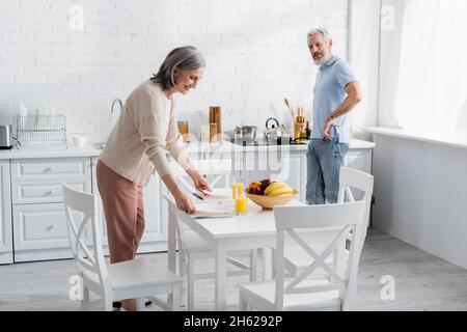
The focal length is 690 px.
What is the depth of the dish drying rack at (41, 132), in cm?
507.4
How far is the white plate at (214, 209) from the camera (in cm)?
319.9
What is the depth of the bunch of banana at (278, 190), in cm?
326.6
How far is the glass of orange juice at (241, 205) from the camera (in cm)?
318.9
